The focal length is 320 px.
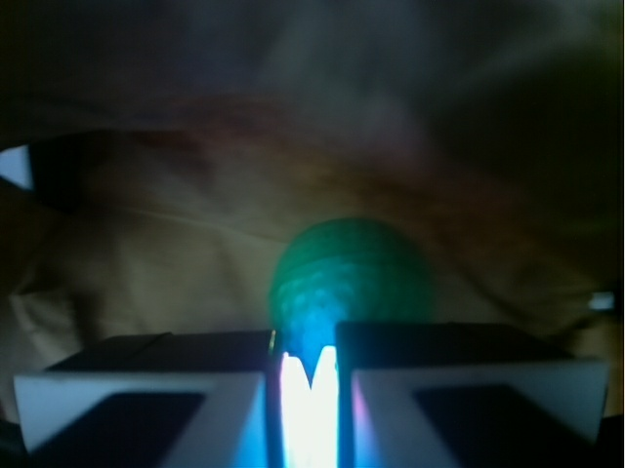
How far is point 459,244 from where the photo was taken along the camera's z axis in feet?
0.307

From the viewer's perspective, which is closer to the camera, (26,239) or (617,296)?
(617,296)

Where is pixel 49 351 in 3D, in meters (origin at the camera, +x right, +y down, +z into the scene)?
(-0.050, 0.023, 0.061)

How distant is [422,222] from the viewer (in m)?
0.096

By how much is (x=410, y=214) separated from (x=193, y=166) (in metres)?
0.066

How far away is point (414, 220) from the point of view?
9.7cm

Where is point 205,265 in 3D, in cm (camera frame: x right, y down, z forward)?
(-2.7, 0.8, 9.6)

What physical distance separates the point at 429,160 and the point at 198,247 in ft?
0.230

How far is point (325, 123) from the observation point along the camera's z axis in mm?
84

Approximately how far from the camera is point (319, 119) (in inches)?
3.27

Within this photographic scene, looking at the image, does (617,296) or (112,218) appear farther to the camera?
(112,218)

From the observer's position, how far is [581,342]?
79 millimetres

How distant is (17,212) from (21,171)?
0.52 inches

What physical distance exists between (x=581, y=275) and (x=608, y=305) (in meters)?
0.011

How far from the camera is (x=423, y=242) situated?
0.320ft

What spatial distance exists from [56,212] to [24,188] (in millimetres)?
11

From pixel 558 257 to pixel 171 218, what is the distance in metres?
0.110

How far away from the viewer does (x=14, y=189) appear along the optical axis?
0.297 feet

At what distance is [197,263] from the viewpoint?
0.312ft

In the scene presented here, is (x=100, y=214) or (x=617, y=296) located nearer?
(x=617, y=296)

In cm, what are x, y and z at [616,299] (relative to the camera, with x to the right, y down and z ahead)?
(8.1, 1.5, 7.3)
